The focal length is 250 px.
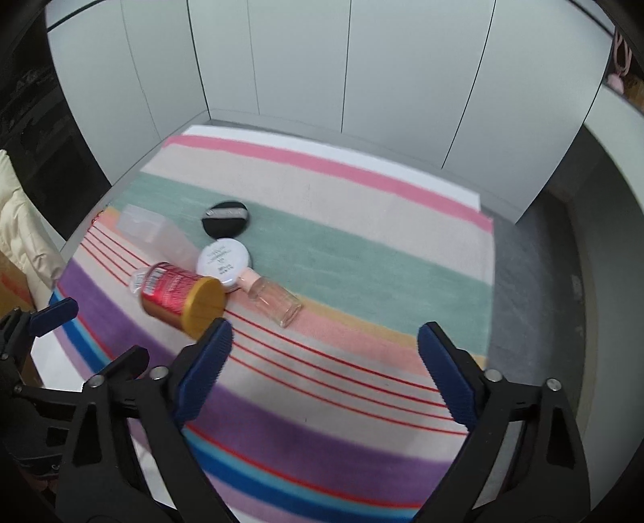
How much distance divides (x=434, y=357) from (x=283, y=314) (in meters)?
0.14

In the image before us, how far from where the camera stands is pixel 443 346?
86 millimetres

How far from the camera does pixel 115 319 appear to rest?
20.2 centimetres

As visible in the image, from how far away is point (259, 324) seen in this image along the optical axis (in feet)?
0.70

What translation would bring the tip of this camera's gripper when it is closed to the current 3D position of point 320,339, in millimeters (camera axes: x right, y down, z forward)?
(-3, 39, 80)

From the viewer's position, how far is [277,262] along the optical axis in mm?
249

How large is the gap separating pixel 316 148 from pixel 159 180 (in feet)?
0.84

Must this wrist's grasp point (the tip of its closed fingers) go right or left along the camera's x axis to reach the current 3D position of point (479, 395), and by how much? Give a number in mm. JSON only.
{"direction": "right", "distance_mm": 49}

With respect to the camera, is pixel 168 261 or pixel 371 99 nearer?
pixel 168 261

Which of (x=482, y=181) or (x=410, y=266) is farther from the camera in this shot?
(x=482, y=181)

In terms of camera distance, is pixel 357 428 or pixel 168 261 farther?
pixel 168 261

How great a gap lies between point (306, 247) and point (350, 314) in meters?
0.09

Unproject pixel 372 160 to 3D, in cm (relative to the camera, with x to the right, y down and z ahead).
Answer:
(7.2, -13.5, 34.0)

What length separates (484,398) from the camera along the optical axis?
0.191 ft

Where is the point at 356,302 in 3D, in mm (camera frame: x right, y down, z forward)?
(31, 46, 228)

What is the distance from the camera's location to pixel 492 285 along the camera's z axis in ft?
0.78

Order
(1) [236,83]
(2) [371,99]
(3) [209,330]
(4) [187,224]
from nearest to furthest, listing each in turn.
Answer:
(3) [209,330], (4) [187,224], (2) [371,99], (1) [236,83]

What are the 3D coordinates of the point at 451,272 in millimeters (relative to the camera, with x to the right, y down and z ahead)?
(140, 20, 246)

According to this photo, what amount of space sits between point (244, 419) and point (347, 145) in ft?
3.67

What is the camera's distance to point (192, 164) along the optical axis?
0.34m

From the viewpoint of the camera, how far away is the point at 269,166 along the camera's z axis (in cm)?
32.9

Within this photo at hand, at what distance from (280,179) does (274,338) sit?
0.20 m

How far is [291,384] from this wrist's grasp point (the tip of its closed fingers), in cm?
9.7

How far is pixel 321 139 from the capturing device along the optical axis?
3.654 ft

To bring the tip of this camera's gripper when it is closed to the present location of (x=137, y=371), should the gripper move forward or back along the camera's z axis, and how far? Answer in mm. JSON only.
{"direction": "back", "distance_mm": 23}

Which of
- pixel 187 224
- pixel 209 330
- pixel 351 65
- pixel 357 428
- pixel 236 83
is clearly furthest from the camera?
pixel 236 83

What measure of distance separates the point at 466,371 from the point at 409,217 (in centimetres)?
23.7
